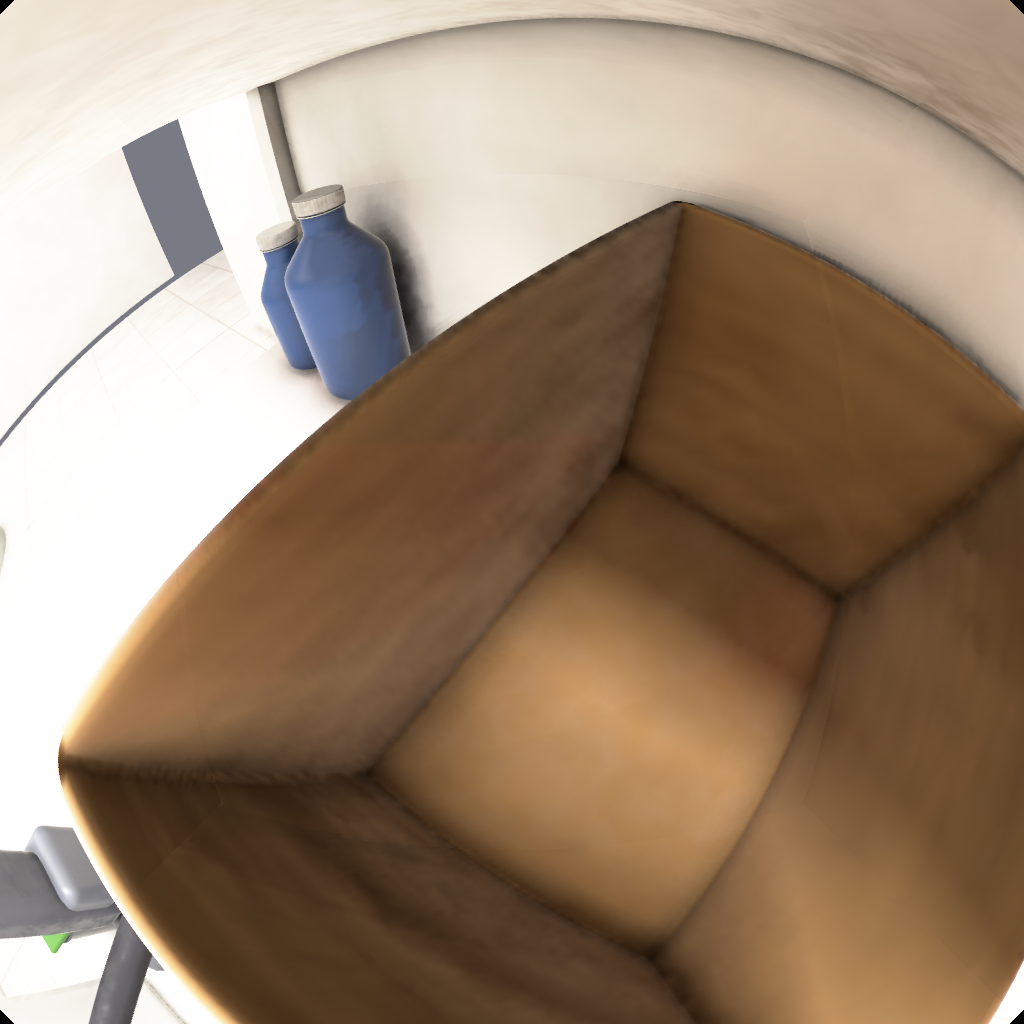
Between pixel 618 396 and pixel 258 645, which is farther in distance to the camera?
pixel 618 396

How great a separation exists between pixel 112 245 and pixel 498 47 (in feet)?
9.533

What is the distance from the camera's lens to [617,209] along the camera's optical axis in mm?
315

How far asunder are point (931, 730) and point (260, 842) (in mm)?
391

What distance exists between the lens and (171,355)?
1.350 m

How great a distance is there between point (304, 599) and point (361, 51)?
59.3 centimetres

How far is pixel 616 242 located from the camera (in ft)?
0.677

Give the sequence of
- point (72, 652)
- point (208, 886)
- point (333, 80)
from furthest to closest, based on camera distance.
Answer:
1. point (72, 652)
2. point (333, 80)
3. point (208, 886)

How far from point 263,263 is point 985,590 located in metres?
1.564

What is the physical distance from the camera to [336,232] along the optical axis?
0.423m

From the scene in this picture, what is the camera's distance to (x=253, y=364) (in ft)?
2.267

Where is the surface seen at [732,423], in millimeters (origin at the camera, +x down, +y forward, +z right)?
(-87, 378, 216)

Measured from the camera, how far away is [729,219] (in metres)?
0.241

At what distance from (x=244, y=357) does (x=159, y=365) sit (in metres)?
0.543

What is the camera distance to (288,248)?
0.498 m

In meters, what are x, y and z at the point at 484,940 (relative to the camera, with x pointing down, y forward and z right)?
(0.252, 0.163, -0.016)

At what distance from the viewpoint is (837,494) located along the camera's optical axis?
1.116 feet

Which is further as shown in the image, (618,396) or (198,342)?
(198,342)

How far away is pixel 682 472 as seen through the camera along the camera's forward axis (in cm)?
47.2

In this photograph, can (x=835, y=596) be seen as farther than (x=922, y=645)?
Yes

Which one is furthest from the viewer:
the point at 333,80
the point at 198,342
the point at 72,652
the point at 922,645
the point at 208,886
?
the point at 198,342

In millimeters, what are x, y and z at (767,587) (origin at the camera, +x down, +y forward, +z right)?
(88, 437, 298)

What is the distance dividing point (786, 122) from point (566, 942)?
62.7 cm
